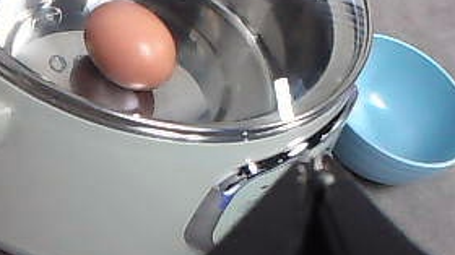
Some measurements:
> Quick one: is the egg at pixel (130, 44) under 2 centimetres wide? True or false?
False
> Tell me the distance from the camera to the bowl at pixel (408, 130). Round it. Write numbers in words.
Fifty-four centimetres
